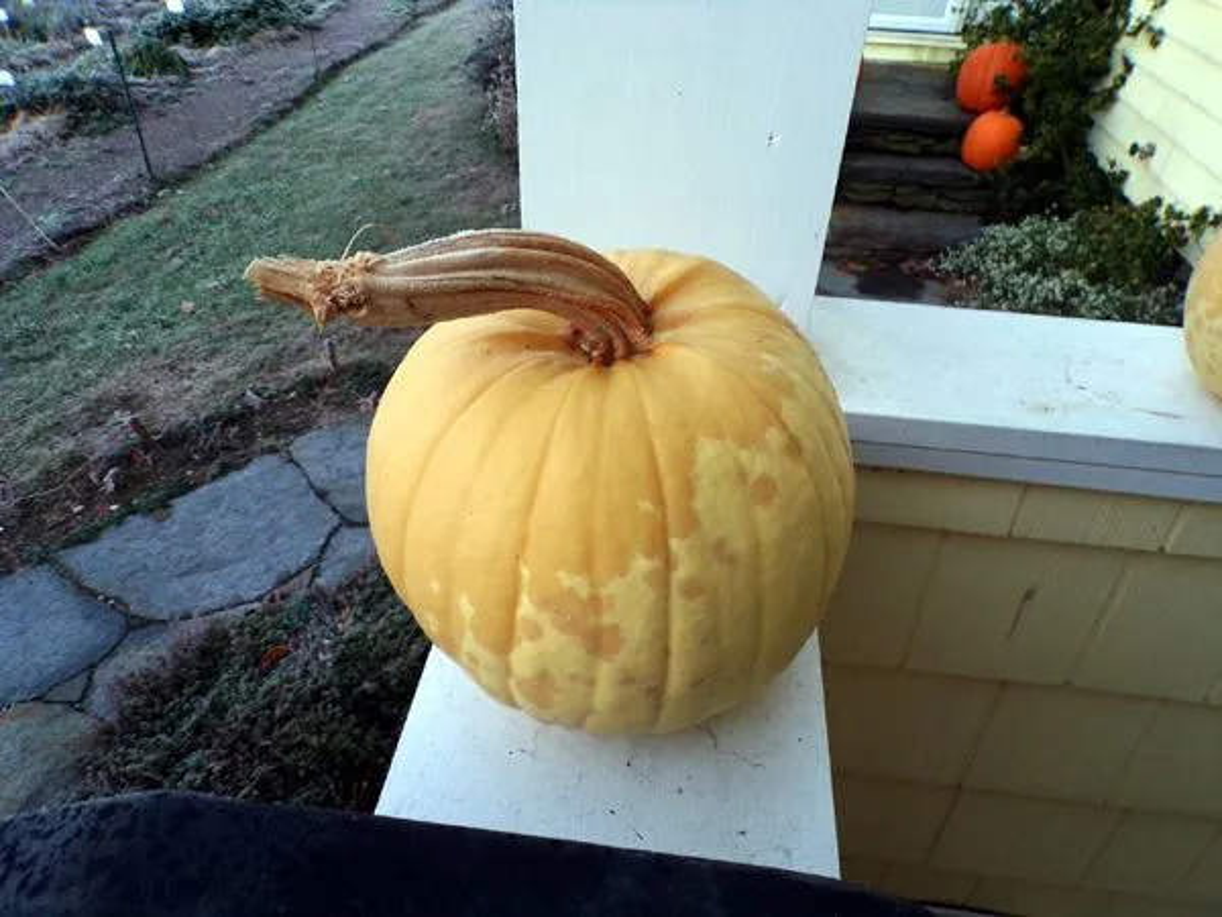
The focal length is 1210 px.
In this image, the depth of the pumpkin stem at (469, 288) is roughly 489 millimeters.
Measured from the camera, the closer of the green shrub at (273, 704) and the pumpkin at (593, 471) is the pumpkin.
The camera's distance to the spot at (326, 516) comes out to 1402 millimeters.
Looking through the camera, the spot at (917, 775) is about 986 millimeters away.
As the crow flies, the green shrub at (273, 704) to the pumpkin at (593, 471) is 745 millimeters.
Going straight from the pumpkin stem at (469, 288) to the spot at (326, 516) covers 963 millimeters.
